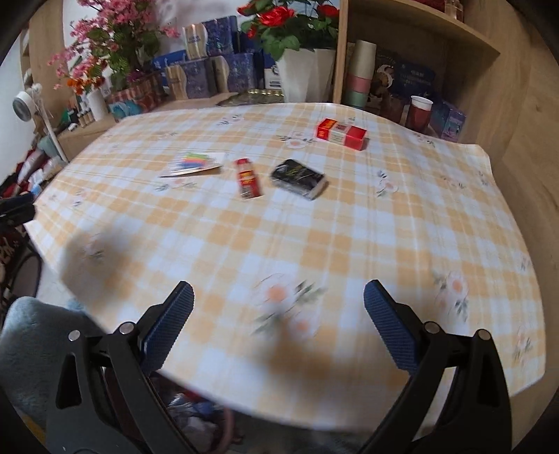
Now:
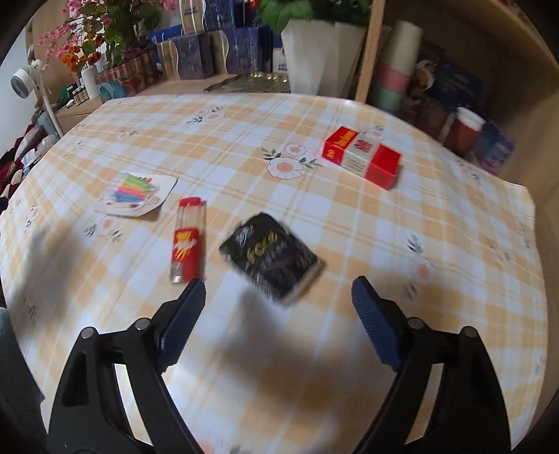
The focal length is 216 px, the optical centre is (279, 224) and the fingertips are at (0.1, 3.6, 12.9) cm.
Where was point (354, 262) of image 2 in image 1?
[345, 181]
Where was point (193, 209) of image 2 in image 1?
[246, 164]
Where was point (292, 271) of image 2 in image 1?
[314, 178]
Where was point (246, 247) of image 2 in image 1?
[285, 172]
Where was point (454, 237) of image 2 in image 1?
[409, 170]
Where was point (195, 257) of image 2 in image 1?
[255, 183]
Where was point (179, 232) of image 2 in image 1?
[241, 173]
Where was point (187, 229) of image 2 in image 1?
[247, 171]
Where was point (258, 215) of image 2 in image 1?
[286, 160]
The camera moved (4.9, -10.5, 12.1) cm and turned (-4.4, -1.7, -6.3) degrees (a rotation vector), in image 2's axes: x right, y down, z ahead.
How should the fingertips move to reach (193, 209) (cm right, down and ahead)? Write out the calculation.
Match in image 1: (246, 164)
Lens distortion: small
With the camera's turn undone = (246, 164) rotated by (4.4, 1.7, 6.3) degrees = (260, 143)
Parallax in x = 260 - 193 = 67 px
Pixels from centre = 260 - 279 = -19 px
Depth = (focal length * move right - pixels from centre * move ahead) / parallax = (216 * 4.9 - (-19) * 12.1) / 67 = (1058.4 - (-229.9)) / 67 = 1288.3 / 67 = 19.2 cm
Right of the camera ~ -8.2 cm
Down from the camera ~ -1.4 cm
From the fingertips = (right, down, depth) - fingertips = (-8.2, -1.4, 19.2) - (0.1, 3.6, 12.9) = (-8.3, -5.0, 6.3) cm
Between the fingers? no
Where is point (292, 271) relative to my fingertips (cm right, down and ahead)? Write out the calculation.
Match in image 1: (314, 178)
Lens distortion: small
With the camera's turn undone = (314, 178) rotated by (4.4, 1.7, 6.3) degrees = (327, 165)
Parallax in y = 165 - 271 = -106 px
Pixels from centre = 165 - 224 = -59 px
Depth = (focal length * move down - pixels from centre * move ahead) / parallax = (216 * (-10.5) - (-59) * 12.1) / (-106) = (-2268 - (-713.9)) / (-106) = -1554.1 / (-106) = 14.7 cm
Right of the camera = (x - centre x) * depth / focal length = (292 - 279) * 14.7 / 216 = 0.9 cm
Down from the camera = (y - centre y) * depth / focal length = (271 - 224) * 14.7 / 216 = 3.2 cm
From the fingertips = (right, down, depth) - fingertips = (0.9, 3.2, 14.7) - (0.1, 3.6, 12.9) = (0.8, -0.4, 1.8) cm
Between the fingers? no
